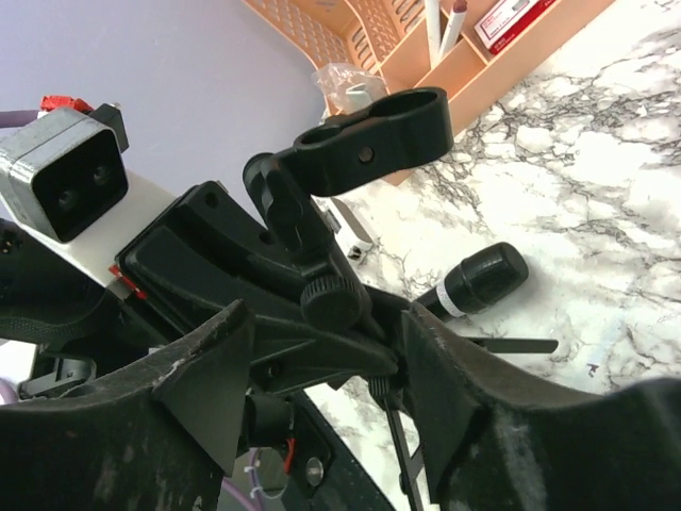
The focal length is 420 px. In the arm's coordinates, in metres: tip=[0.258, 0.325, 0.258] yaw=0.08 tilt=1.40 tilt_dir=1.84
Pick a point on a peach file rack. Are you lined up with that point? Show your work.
Peach file rack: pixel (379, 36)
Spot straight below the gripper: (327, 313)
Offset right in the image ≈ -0.107 m (as if seen from straight overhead; perspective puts the point's pixel right of the landing spot)
Offset up in the image ≈ 0.403 m
Image right, in the arm's axes = (cos(yaw), sin(yaw)) = (cos(0.08), sin(0.08)) = (0.997, 0.080)
Image up, in the arm's axes = (-sin(yaw), cos(yaw)) = (-0.080, 0.997)
Move = offset right · image right + offset up · image up = -0.107 · (0.997, 0.080) + 0.403 · (-0.080, 0.997) = (-0.139, 0.393) m
Target = tip + move = (0.258, 0.325) + (-0.139, 0.393) = (0.119, 0.718) m
Distance to move = √((-0.139)² + 0.393²) = 0.417 m
Lined up (within 0.02 m)? 0.417 ≥ 0.02, so no
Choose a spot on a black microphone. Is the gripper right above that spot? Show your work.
Black microphone: pixel (487, 276)
Spot straight below the gripper: (327, 313)
Offset right in the image ≈ -0.043 m (as if seen from straight overhead; perspective puts the point's pixel right of the landing spot)
Offset up in the image ≈ 0.084 m
Image right, in the arm's axes = (cos(yaw), sin(yaw)) = (cos(0.08), sin(0.08)) = (0.997, 0.080)
Image up, in the arm's axes = (-sin(yaw), cos(yaw)) = (-0.080, 0.997)
Move = offset right · image right + offset up · image up = -0.043 · (0.997, 0.080) + 0.084 · (-0.080, 0.997) = (-0.050, 0.080) m
Target = tip + move = (0.258, 0.325) + (-0.050, 0.080) = (0.208, 0.405) m
Distance to move = √((-0.050)² + 0.080²) = 0.094 m
Lined up (within 0.02 m)? 0.094 ≥ 0.02, so no
